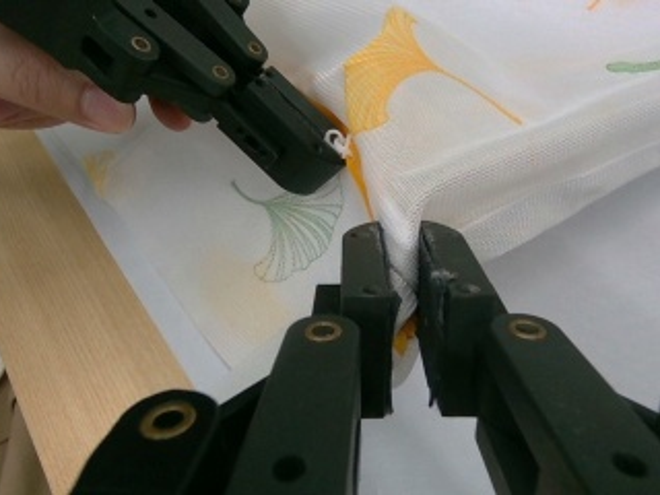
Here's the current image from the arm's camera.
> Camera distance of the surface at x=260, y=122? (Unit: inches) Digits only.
5.8
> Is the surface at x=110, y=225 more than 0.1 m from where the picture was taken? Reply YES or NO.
YES
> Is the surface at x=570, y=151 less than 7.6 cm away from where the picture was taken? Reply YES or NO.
NO
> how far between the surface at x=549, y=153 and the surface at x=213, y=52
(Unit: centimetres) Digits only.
11.2
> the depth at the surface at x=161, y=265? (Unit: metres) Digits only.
0.212
